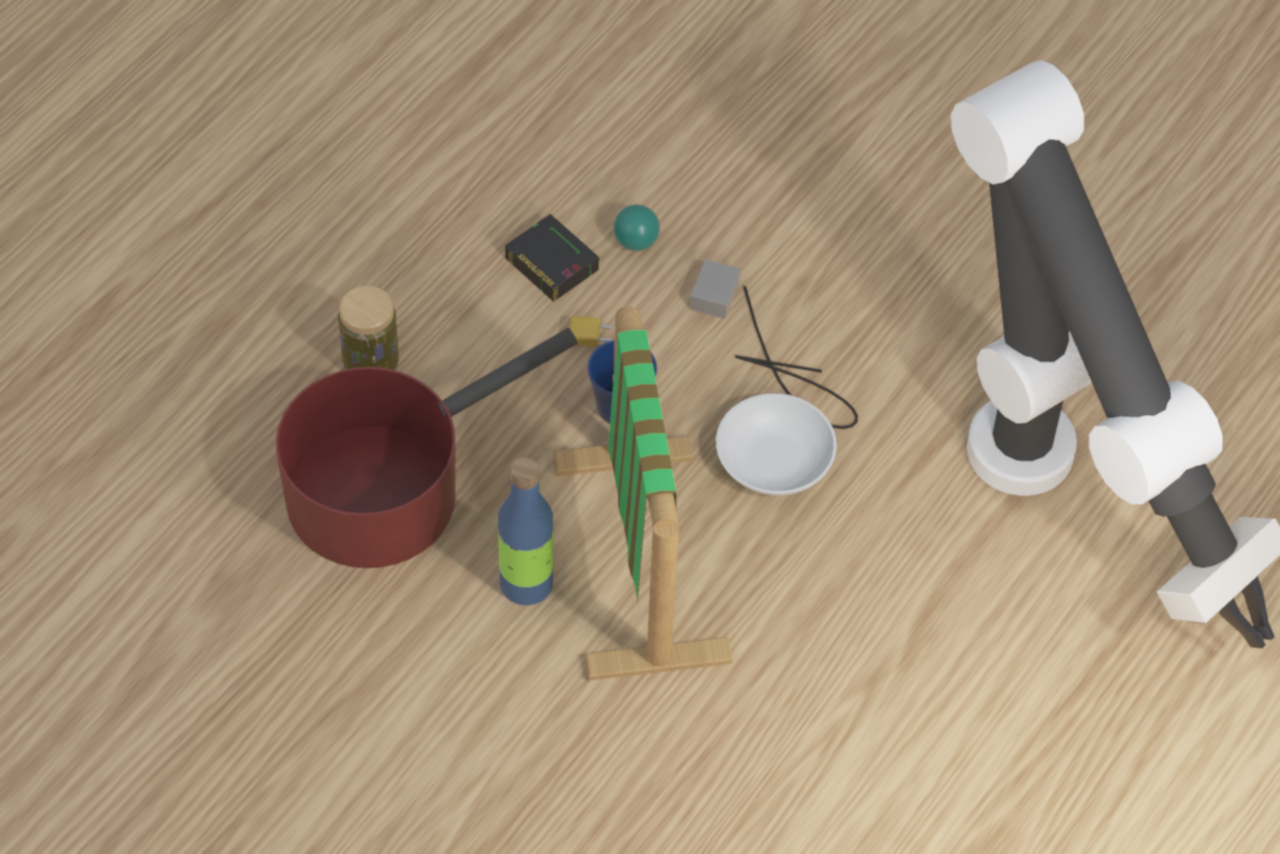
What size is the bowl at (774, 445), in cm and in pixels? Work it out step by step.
True size: about 13.7 cm
Endpoints: (716, 445), (835, 445)
Size in pixels = 835 - 716 = 119 px
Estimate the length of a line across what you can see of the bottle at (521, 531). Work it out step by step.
True size: about 5.9 cm
Endpoints: (498, 531), (552, 531)
Size in pixels = 552 - 498 = 54 px
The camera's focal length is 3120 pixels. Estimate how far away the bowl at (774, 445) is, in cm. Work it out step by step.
Depth = focal length * true size / size in pixels = 3120 * 13.7 / 119 = 359.2 cm
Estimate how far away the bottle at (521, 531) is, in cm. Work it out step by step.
Depth = focal length * true size / size in pixels = 3120 * 5.9 / 54 = 340.9 cm
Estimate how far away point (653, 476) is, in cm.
324.4
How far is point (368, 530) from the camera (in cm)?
344.7
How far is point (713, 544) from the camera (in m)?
3.544
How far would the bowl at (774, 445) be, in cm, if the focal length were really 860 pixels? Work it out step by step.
Depth = focal length * true size / size in pixels = 860 * 13.7 / 119 = 99.0 cm
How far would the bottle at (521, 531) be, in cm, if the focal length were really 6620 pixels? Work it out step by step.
Depth = focal length * true size / size in pixels = 6620 * 5.9 / 54 = 723.3 cm
